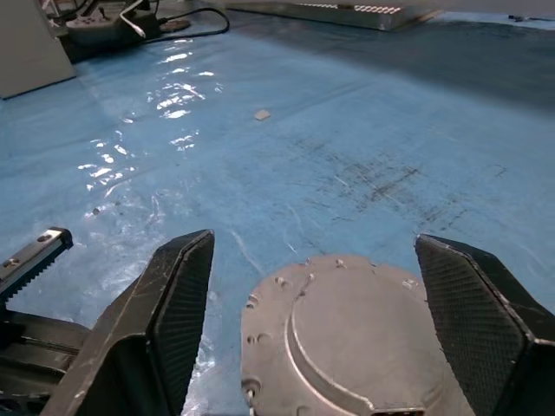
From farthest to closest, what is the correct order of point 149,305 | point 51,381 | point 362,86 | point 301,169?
point 362,86 → point 301,169 → point 51,381 → point 149,305

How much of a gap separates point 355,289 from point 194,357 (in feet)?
0.202

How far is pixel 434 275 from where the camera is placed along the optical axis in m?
0.094

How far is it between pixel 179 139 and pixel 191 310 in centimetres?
31.4

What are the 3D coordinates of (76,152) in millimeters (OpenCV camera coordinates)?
(-218, -64, 375)

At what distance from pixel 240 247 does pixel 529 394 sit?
189mm

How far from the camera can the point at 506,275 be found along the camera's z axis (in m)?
0.073

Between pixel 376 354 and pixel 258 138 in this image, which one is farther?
pixel 258 138

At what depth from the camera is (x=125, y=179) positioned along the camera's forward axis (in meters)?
0.320

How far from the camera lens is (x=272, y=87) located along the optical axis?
440mm

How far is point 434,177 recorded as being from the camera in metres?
0.272

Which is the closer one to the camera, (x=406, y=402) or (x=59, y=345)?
(x=406, y=402)

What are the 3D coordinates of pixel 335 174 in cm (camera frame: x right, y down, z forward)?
(5.2, -3.0, 28.9)

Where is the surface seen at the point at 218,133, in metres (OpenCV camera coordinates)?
(-0.061, -0.084, 0.370)

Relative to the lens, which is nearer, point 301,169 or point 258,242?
point 258,242

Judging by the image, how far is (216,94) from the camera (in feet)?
1.454

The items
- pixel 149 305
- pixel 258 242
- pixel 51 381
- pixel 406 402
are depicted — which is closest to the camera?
pixel 149 305

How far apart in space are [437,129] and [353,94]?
0.376 feet

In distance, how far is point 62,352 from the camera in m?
0.136

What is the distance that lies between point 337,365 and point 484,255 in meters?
0.050

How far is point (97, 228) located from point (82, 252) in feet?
0.083

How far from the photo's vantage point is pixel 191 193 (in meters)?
0.291

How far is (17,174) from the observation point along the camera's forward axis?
35.6cm
